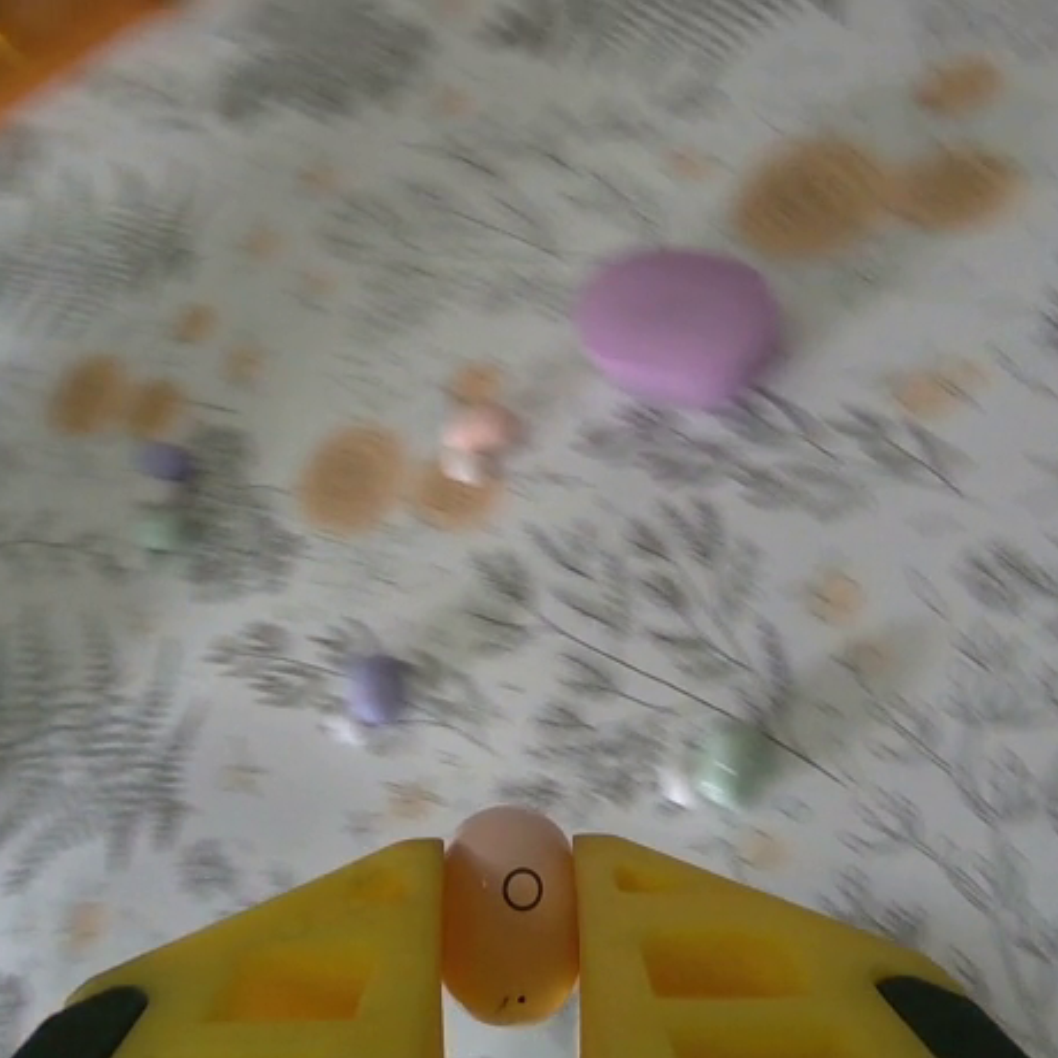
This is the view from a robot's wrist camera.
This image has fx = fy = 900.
Does the violet bud located at (x=371, y=686) come in narrower than 42 millimeters? Return a boolean.
True
To place the pinkish bud located at (x=479, y=433) at the greenish bud located at (x=732, y=762), which direction across the image would it travel, left or right?
Right.
From the camera's view, does the greenish bud located at (x=732, y=762) sit to the right or to the left of the violet bud located at (x=371, y=686)?
Right.
To place the violet bud located at (x=371, y=686) at the pinkish bud located at (x=479, y=433), would a person move it down or up in the picture?
Up.
Moving the greenish bud located at (x=732, y=762) toward the pinkish bud located at (x=479, y=433): up or down, as seen in the picture?
Up.
